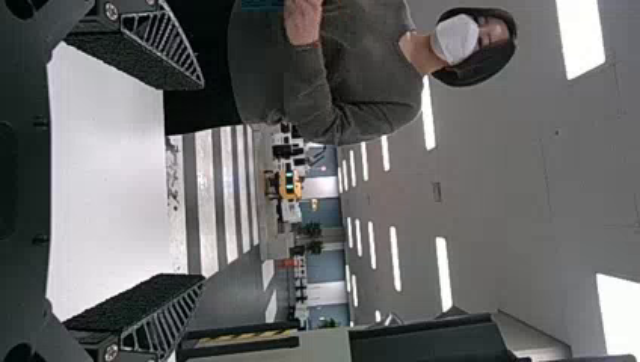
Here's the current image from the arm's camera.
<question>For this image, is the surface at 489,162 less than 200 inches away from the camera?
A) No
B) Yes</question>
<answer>B</answer>
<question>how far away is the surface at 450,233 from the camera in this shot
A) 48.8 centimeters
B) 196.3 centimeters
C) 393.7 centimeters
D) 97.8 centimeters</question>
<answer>C</answer>
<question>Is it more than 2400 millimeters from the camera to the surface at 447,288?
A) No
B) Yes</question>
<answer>B</answer>
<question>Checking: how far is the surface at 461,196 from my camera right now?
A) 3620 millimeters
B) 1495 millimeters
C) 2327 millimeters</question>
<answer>A</answer>
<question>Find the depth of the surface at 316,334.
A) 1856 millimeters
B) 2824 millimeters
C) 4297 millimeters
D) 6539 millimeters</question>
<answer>B</answer>
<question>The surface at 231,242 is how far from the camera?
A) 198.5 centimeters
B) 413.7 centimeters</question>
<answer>B</answer>
